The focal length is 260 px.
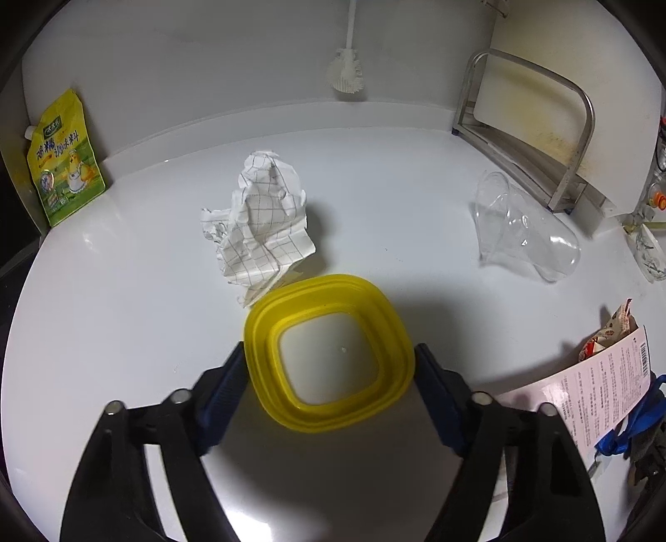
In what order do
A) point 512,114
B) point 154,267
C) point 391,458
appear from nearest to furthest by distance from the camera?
point 391,458 → point 154,267 → point 512,114

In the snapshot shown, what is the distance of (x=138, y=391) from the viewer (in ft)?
0.34

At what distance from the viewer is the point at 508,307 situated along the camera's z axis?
0.476 feet

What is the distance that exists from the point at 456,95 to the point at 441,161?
0.562ft

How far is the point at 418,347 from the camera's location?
0.11m

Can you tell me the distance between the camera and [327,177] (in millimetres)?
224

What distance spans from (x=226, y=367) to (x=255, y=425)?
0.03 metres

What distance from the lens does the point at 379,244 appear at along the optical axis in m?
0.17

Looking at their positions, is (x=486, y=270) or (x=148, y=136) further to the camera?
(x=148, y=136)

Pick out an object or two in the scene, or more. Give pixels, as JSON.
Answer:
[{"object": "pink printed card", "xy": [604, 388]}]

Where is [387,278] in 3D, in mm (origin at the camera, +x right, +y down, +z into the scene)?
(34, -1, 156)

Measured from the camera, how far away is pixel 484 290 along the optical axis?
6.01 inches

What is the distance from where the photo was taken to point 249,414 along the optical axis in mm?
104

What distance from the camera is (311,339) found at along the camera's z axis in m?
0.13

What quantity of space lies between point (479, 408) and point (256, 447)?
94 mm

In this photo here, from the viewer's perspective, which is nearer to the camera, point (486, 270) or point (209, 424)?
point (209, 424)

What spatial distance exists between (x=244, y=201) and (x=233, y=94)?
24.2 centimetres

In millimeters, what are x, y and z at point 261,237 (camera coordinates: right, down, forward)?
(-35, -21, 120)
